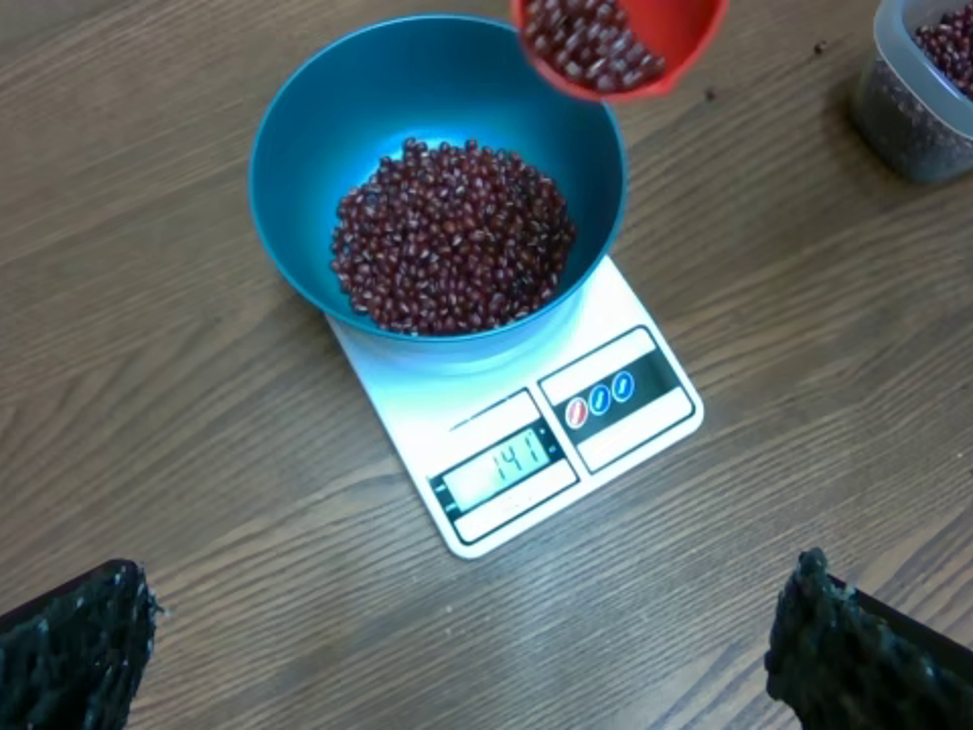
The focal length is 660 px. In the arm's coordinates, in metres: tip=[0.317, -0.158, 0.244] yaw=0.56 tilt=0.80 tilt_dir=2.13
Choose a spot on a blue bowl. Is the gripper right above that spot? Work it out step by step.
Blue bowl: pixel (426, 78)
Where the gripper would land: (466, 602)
Error right in the picture ≈ -0.024 m
Error up in the picture ≈ 0.255 m
Picture right, in the arm's axes = (cos(yaw), sin(yaw)) = (cos(0.56), sin(0.56)) = (0.847, 0.531)
Picture up, in the arm's axes = (-sin(yaw), cos(yaw)) = (-0.531, 0.847)
Move = error right · picture right + error up · picture up = -0.024 · (0.847, 0.531) + 0.255 · (-0.531, 0.847) = (-0.156, 0.203) m
Goal = tip + move = (0.317, -0.158) + (-0.156, 0.203) = (0.161, 0.045) m
Distance to move = √((-0.156)² + 0.203²) = 0.256 m
Lined up (within 0.02 m)? 0.256 ≥ 0.02, so no
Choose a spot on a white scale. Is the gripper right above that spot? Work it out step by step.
White scale: pixel (526, 418)
Where the gripper would land: (466, 602)
Error right in the picture ≈ 0.029 m
Error up in the picture ≈ 0.090 m
Picture right, in the arm's axes = (cos(yaw), sin(yaw)) = (cos(0.56), sin(0.56)) = (0.847, 0.531)
Picture up, in the arm's axes = (-sin(yaw), cos(yaw)) = (-0.531, 0.847)
Move = error right · picture right + error up · picture up = 0.029 · (0.847, 0.531) + 0.090 · (-0.531, 0.847) = (-0.023, 0.092) m
Goal = tip + move = (0.317, -0.158) + (-0.023, 0.092) = (0.294, -0.066) m
Distance to move = √((-0.023)² + 0.092²) = 0.095 m
Lined up (within 0.02 m)? 0.095 ≥ 0.02, so no
